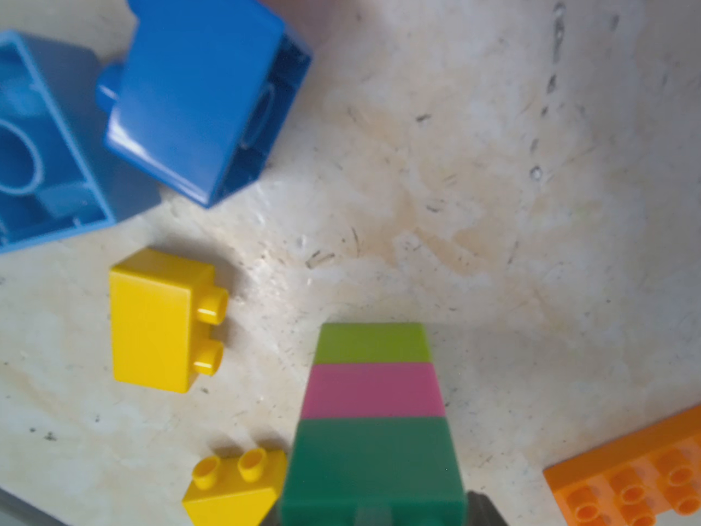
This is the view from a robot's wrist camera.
Operator: Which side would I find the green long brick at (350,343) on relative to my fingers, left or right?
Robot: Should be left.
Operator: Which side would I find the studs-up orange long brick at (674,461) on relative to my fingers, left or right?
Robot: Should be right.
Operator: Which side would I find the yellow square brick at (168,299) on relative to my fingers, left or right?
Robot: Should be left.
Operator: From the wrist cam's point of view, where is the pink brick at (350,389) relative to the gripper's aim, horizontally and vertically?
Robot: Approximately 1 cm to the left and 3 cm up.
